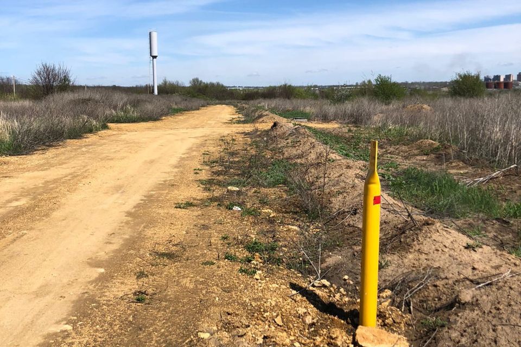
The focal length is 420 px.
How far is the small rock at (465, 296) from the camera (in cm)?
345.1
